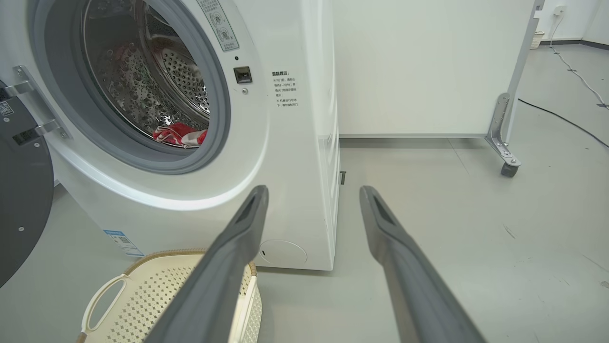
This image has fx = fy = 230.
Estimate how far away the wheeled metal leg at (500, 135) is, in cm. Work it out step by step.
True size ≈ 23.7 cm
Edge pixels: (495, 105), (507, 176)
Size in pixels = √((507 - 495)² + (176 - 105)²) = 72 px
Distance = focal length · true size / size in pixels = 230 · 23.7 / 72 = 75.7 cm
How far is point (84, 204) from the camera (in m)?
0.504
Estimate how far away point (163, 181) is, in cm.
45.0
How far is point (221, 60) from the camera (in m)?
0.298
